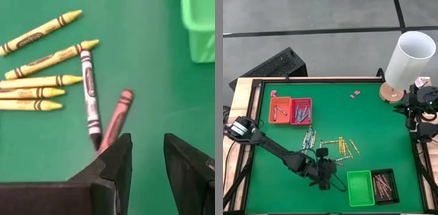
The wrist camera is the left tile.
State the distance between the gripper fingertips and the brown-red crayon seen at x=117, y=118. The brown-red crayon seen at x=117, y=118 sits 49 millimeters from the gripper's fingertips.
